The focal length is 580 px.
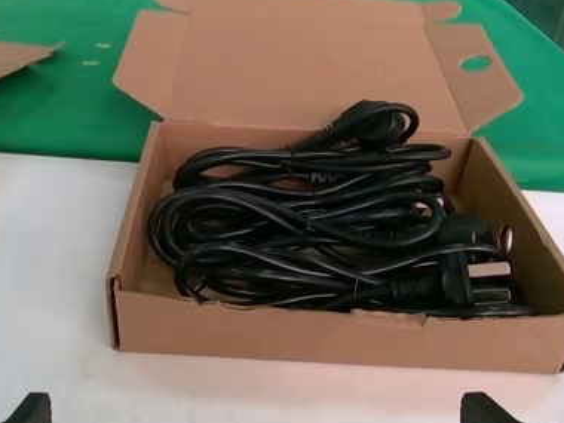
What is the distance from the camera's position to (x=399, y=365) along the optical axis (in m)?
0.327

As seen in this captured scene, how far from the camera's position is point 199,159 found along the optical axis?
409mm

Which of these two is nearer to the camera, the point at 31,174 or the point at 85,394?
the point at 85,394

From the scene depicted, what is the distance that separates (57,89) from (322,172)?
0.963 feet

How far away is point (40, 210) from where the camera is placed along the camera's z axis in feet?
1.348

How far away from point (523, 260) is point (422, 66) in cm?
20.9

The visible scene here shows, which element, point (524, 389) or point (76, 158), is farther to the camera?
point (76, 158)

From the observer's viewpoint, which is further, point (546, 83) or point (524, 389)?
point (546, 83)

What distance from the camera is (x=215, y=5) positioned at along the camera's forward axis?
1.844ft

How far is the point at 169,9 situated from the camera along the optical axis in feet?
1.810

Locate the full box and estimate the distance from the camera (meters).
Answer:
(339, 327), 0.305 meters

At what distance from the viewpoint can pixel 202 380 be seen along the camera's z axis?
1.007ft

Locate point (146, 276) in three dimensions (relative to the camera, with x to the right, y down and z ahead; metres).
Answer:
(-0.085, 0.041, 0.360)

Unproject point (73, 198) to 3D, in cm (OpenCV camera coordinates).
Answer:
(-15.7, -1.0, 42.6)

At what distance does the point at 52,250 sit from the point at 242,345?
153 millimetres

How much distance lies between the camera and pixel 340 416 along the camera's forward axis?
0.981 ft

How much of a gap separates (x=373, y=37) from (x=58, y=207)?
0.318m

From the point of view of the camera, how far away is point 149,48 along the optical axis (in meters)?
0.487
